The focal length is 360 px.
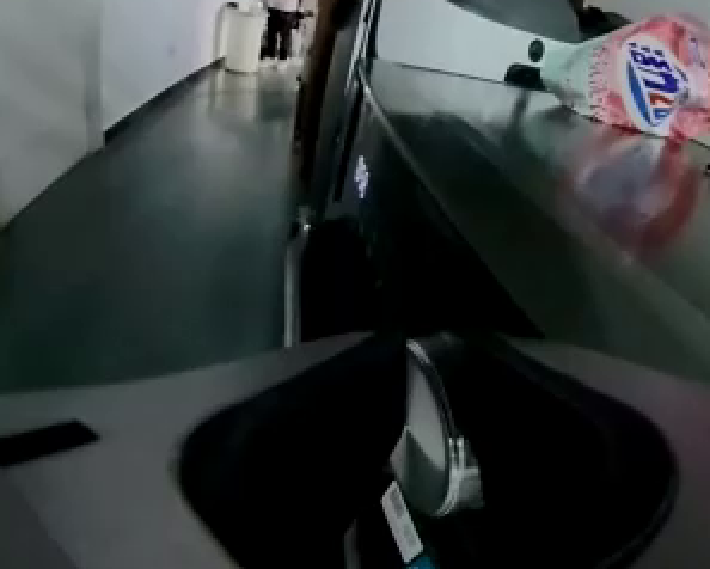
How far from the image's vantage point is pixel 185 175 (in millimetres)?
1810

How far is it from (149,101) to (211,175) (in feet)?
4.038

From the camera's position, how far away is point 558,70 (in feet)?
1.303

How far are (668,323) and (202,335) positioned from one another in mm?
1180

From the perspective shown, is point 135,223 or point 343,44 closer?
point 343,44

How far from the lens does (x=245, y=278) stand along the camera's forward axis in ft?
4.355

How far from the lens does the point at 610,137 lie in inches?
11.66

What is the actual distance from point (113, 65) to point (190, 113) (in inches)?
30.47

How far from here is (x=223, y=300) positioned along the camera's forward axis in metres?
1.243

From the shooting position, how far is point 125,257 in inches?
51.39

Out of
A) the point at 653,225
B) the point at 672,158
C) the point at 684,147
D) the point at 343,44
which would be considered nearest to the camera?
the point at 653,225

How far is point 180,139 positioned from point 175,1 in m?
1.379

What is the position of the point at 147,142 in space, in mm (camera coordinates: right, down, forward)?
(-1319, -778, 2030)

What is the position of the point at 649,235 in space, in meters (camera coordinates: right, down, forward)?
(0.127, -0.013, 0.127)

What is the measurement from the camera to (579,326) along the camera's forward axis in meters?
0.093

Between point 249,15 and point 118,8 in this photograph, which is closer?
point 118,8

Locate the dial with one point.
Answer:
(436, 433)

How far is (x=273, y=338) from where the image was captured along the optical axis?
3.778 ft
